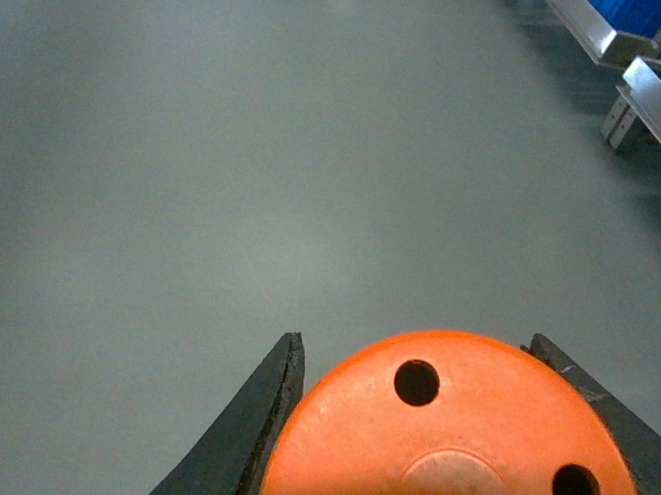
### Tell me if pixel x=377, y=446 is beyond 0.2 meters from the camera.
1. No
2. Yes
1.

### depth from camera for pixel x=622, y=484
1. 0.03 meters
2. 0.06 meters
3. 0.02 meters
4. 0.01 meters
2.

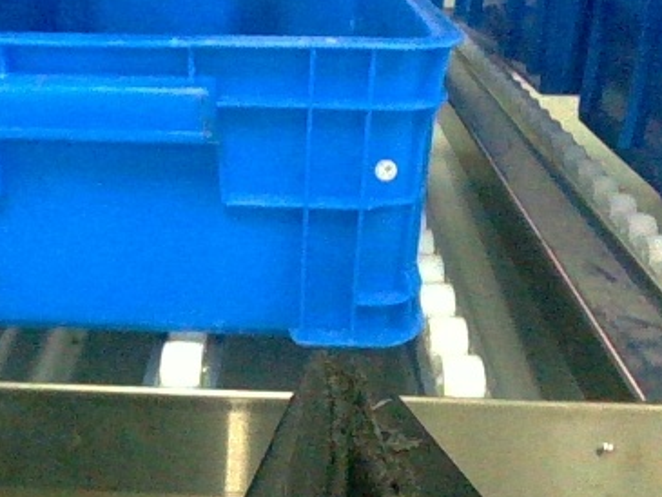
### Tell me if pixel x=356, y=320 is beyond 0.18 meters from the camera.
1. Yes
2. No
1.

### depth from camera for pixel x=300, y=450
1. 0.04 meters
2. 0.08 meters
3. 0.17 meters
2.

